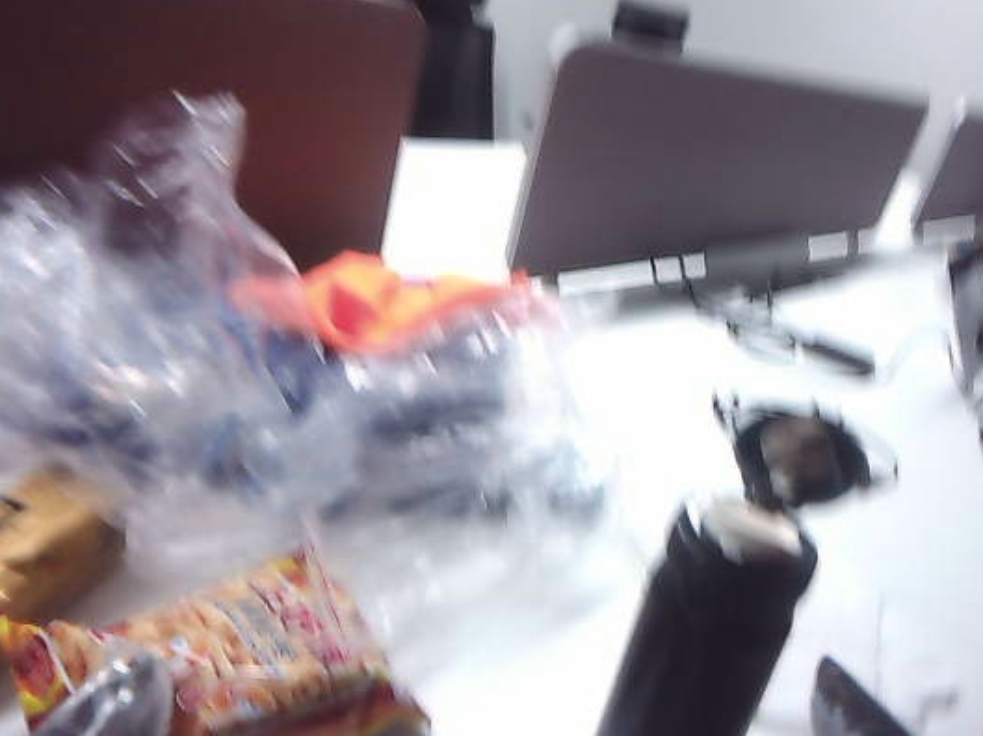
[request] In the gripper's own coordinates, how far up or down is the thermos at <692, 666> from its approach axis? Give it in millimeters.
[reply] Down: 200 mm.
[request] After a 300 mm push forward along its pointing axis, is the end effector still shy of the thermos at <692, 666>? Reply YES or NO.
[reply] NO.
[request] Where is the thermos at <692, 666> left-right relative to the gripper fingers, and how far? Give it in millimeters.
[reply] Right: 61 mm.
